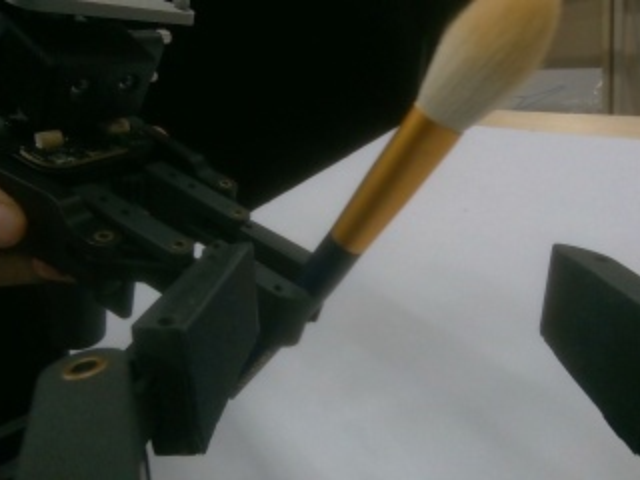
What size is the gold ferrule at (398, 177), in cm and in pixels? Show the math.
True span ~ 4.3 cm
Edges: (348, 251), (435, 124)
Span in pixels = sqrt((435 - 348)**2 + (251 - 124)**2) = 154 px
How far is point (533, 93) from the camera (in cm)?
238.4
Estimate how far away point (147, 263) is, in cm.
13.8
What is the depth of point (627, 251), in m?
0.285
